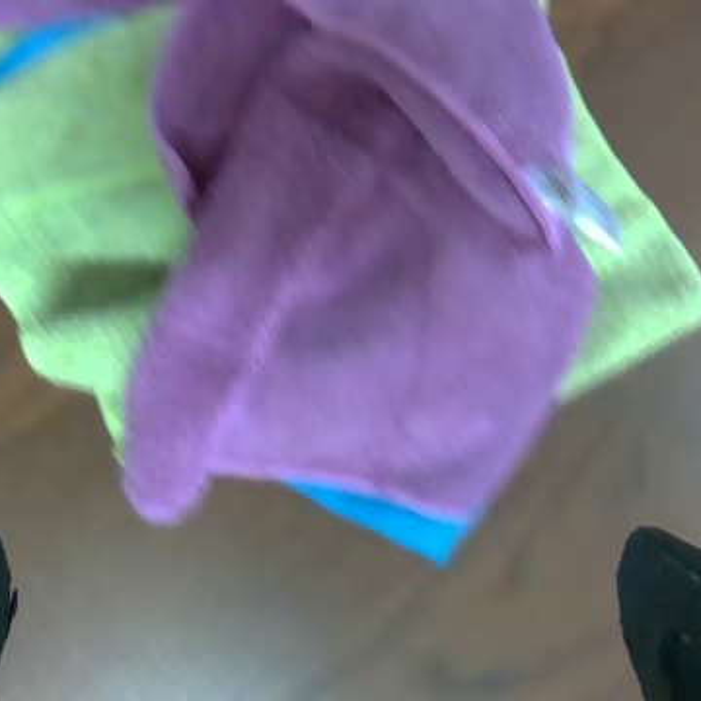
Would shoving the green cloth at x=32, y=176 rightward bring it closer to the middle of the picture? yes
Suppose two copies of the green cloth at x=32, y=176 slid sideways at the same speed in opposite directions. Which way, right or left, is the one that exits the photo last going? right
